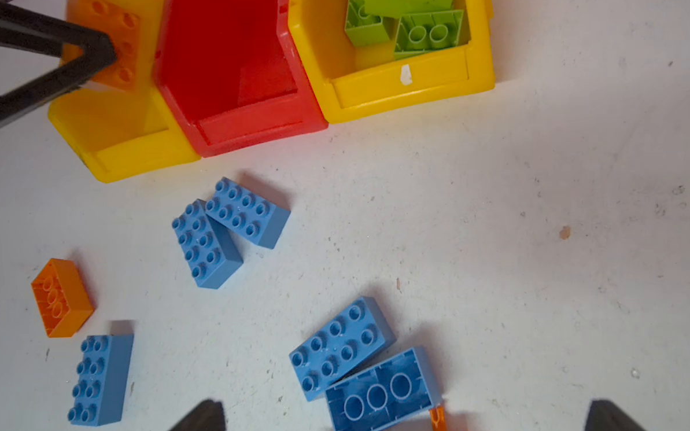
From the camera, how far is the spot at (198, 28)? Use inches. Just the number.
13.8

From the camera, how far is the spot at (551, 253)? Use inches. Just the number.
8.7

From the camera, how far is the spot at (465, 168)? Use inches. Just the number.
10.2

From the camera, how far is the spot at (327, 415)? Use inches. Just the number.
10.5

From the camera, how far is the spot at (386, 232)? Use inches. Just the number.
10.9

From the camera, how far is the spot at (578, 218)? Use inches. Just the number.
8.6

